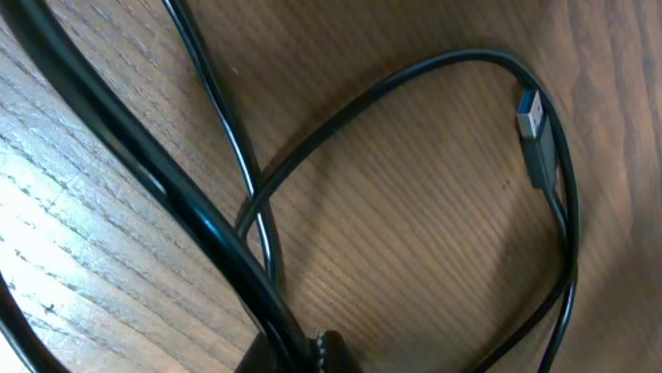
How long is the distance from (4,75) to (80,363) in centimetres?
9.5

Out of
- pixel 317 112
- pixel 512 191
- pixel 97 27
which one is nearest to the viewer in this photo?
pixel 97 27

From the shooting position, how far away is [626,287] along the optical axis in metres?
0.24

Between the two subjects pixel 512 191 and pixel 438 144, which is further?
pixel 512 191

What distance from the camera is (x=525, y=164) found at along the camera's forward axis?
0.589ft

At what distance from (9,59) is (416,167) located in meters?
0.13

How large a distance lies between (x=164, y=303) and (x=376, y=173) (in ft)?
0.28

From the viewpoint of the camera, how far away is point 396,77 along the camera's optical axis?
0.14 m

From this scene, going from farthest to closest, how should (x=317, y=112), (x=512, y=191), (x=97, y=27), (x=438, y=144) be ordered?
(x=512, y=191)
(x=438, y=144)
(x=317, y=112)
(x=97, y=27)

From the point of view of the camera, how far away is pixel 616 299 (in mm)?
243

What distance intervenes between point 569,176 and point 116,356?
0.19 meters

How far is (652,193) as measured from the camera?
0.22 m

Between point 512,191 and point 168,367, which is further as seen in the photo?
point 512,191

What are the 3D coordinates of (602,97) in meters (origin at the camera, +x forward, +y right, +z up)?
(0.182, 0.109, 0.035)

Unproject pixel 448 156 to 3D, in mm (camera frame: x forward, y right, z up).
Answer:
(163, 43, 11)

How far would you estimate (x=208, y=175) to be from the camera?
131mm

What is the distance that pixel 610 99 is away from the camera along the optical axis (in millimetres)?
184

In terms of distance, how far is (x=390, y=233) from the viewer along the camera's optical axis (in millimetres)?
167

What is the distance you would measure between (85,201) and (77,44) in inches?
1.70

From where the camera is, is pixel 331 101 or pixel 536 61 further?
pixel 536 61

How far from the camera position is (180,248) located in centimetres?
13.7

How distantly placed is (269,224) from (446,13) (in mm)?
88

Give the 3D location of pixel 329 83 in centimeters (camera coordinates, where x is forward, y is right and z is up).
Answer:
(13.5, -0.1, 3.2)
